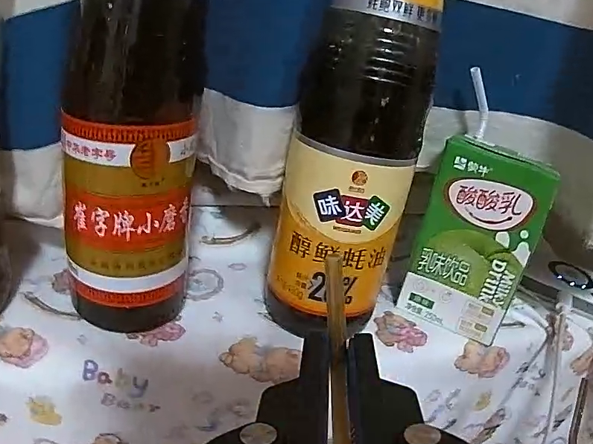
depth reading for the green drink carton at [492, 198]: 9 inches
